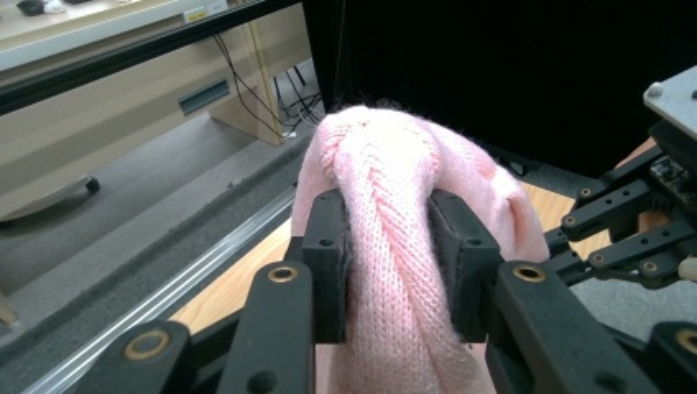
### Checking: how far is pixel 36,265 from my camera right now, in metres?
1.275 m

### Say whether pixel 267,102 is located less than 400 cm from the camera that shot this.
Yep

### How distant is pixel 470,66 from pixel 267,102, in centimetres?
86.5 cm

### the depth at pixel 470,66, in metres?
1.277 m

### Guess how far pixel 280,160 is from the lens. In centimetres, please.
163.9 cm

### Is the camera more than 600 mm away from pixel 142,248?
Yep

